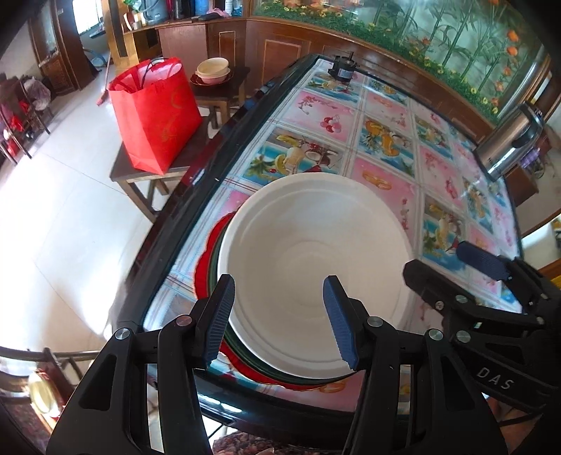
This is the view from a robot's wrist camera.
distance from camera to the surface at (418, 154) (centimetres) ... 36.7
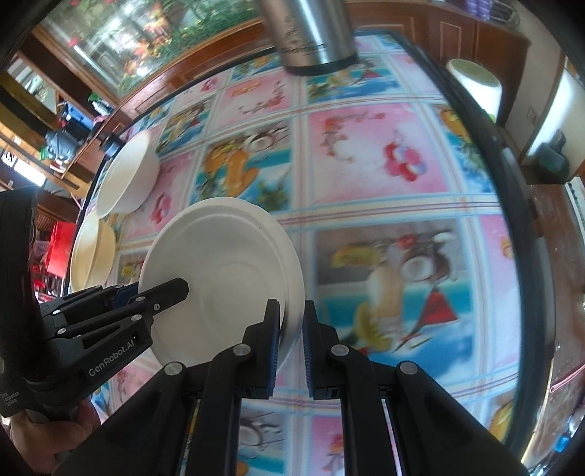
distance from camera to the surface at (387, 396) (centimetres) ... 6.4
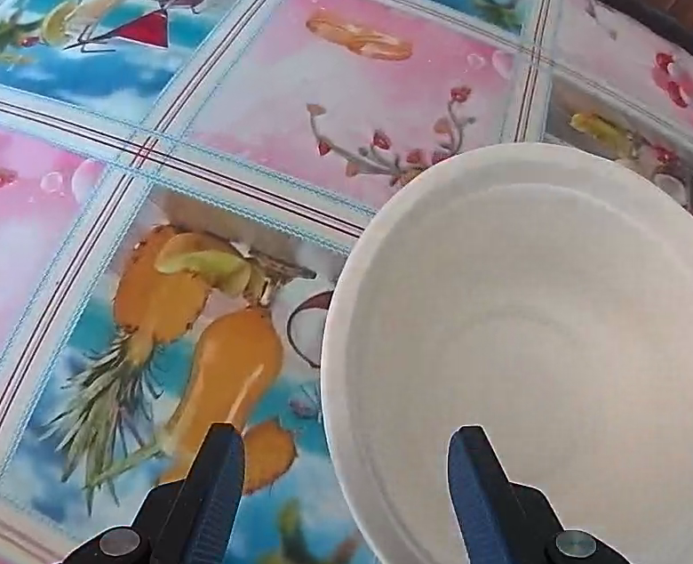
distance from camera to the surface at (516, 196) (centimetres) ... 16.9
